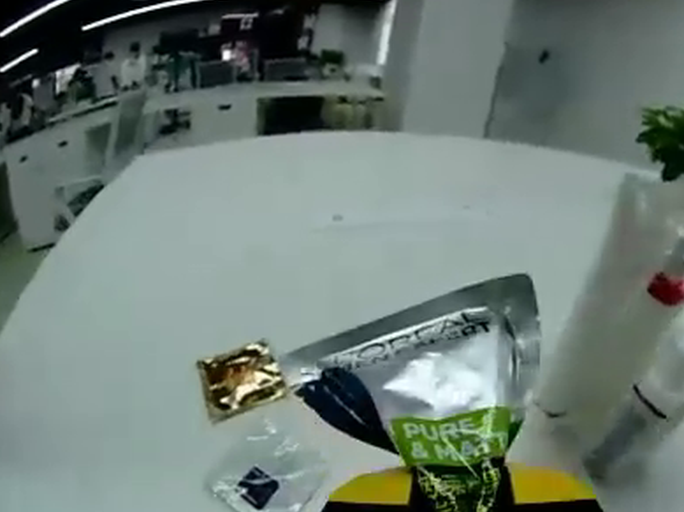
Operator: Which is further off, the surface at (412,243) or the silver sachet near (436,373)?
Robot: Comparing how far the surface at (412,243) and the silver sachet near (436,373) are from the camera, the farther is the surface at (412,243).
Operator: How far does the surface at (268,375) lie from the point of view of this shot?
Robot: The range from the camera to the surface at (268,375) is 27.1 centimetres.
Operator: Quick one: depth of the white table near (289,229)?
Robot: The white table near (289,229) lies at roughly 48.3 centimetres from the camera.
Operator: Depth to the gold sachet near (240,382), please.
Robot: The gold sachet near (240,382) appears at a camera distance of 26.5 centimetres.
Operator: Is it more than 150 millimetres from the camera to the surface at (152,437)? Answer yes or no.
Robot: Yes
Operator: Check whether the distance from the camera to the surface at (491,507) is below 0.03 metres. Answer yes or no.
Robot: No
